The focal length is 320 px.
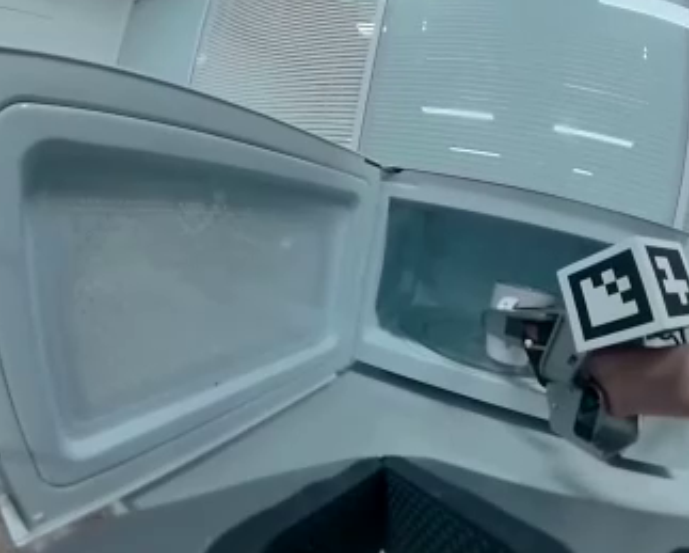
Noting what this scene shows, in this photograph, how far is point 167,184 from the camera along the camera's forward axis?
16.8 cm

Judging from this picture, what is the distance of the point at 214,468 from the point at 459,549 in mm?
219

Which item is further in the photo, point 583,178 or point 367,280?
point 583,178

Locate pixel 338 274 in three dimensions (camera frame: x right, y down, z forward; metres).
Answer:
(-0.007, -0.002, 0.332)

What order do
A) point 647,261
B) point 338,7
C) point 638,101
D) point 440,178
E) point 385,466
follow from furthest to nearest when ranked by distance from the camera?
point 338,7
point 638,101
point 440,178
point 647,261
point 385,466

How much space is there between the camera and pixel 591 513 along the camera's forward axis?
182 millimetres

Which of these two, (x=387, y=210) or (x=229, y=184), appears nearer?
(x=229, y=184)

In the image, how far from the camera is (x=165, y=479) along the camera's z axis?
194mm

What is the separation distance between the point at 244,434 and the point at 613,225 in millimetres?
401

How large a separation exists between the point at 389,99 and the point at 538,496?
3.836 ft

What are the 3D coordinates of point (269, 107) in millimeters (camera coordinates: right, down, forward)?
(-326, -723, 1303)

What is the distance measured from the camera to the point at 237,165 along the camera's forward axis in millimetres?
195

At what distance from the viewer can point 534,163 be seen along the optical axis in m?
0.858

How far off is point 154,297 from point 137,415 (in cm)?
7.8

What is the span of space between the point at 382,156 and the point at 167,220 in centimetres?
101.8

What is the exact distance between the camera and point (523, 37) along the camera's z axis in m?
0.816

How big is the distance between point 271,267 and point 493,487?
26.1 centimetres

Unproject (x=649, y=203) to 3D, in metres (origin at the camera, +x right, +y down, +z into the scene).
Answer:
(0.886, -0.235, 0.704)

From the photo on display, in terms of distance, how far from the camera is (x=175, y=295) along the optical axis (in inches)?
7.51

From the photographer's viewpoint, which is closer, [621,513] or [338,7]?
[621,513]

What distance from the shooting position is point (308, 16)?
3.867 feet

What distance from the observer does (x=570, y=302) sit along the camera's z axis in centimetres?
19.9

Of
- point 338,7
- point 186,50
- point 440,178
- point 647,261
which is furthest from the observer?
point 186,50
